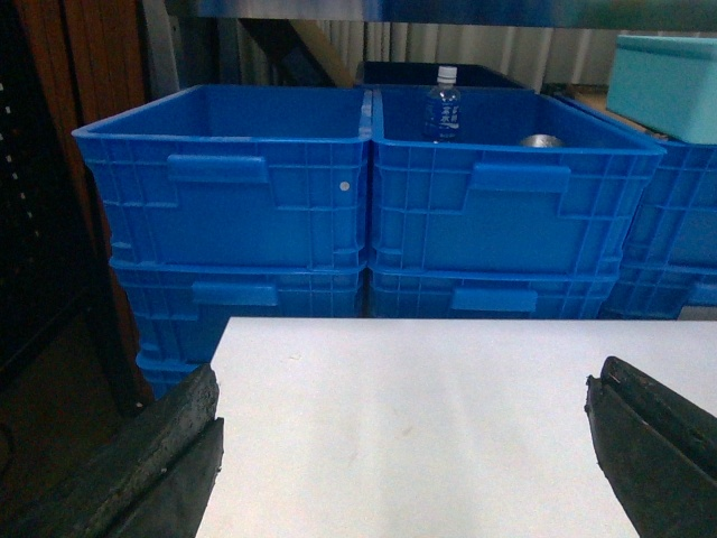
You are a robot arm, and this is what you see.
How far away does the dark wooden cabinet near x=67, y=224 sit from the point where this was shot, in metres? Relative to the camera, the dark wooden cabinet near x=67, y=224 sits at a depth of 0.884 m.
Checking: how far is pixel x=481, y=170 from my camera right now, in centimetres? The camera sees pixel x=481, y=170 at a depth of 47.3 cm.
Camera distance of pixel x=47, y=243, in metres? The camera is separated from pixel x=47, y=243 by 0.848 m.
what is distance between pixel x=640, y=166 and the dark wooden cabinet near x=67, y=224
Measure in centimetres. The actual distance between pixel x=640, y=166 and the dark wooden cabinet near x=67, y=224 is close to 96.8 cm.
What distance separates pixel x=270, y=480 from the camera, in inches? From the viewpoint of this photo, pixel x=270, y=480 is 14.4 in away.
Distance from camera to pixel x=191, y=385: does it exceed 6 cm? Yes.
